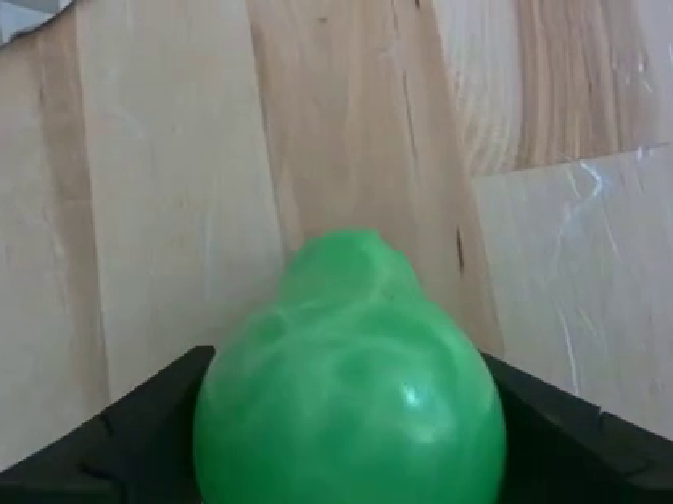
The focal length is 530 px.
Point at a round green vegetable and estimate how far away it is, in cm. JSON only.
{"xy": [351, 445], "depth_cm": 6.5}
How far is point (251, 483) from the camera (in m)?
0.066
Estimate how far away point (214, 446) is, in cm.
7.0
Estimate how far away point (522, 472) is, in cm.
7.8
